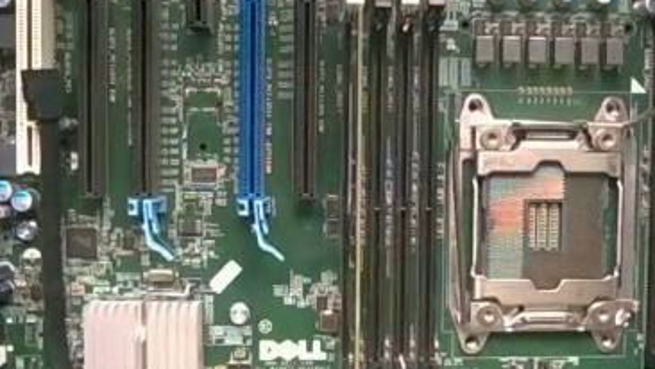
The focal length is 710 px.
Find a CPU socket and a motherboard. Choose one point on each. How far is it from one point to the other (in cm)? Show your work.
CPU socket: at (541, 219), depth ~ 28.4 cm
Motherboard: at (365, 174), depth ~ 28.0 cm
Offset across the image ~ 7.3 cm
Depth offset = 28.4 - 28.0 = 0.4 cm
Total distance = sqrt(offset across the image**2 + depth offset**2) = sqrt(7.3**2 + 0.4**2) = 7.3 cm
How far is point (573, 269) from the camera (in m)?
0.285
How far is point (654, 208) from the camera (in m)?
0.287
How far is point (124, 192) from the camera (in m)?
0.278
